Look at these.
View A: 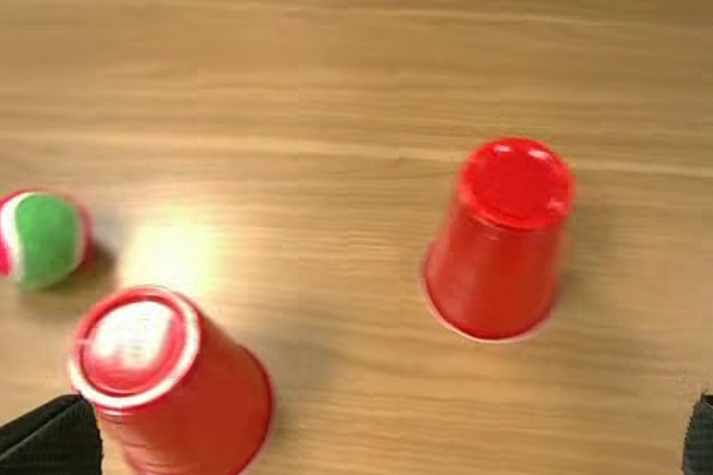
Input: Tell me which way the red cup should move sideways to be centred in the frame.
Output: right
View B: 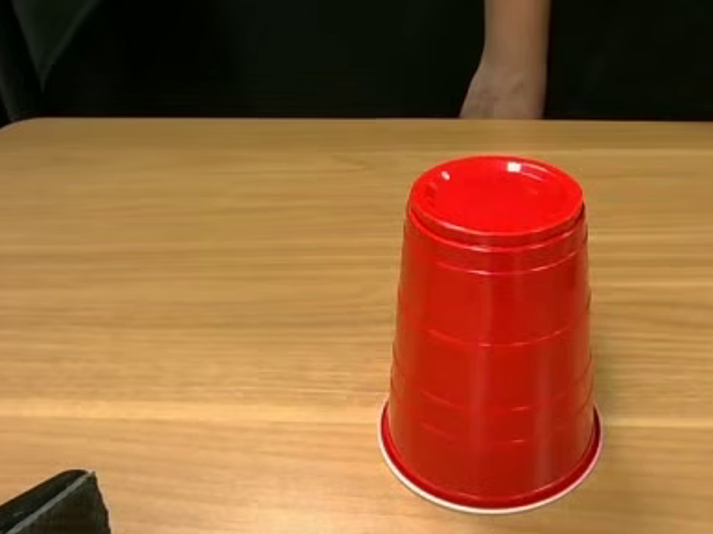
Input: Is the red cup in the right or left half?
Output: right
